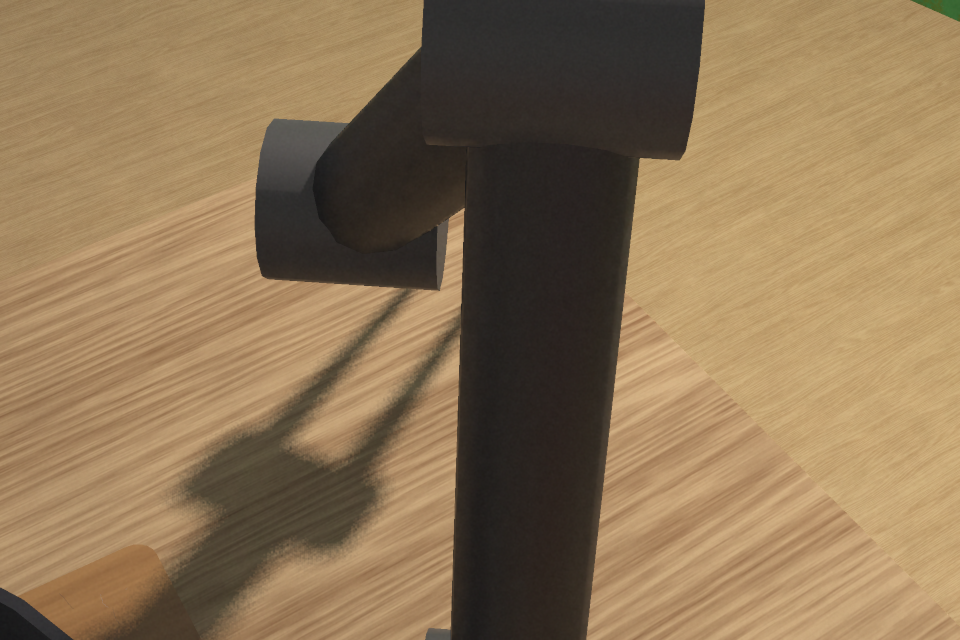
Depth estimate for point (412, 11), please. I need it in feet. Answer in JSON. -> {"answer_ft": 8.7}
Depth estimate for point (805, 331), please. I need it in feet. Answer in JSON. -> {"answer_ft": 7.0}
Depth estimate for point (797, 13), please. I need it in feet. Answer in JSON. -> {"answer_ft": 8.8}
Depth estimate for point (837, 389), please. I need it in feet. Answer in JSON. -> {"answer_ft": 6.7}
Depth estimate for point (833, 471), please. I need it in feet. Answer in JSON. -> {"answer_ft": 6.4}
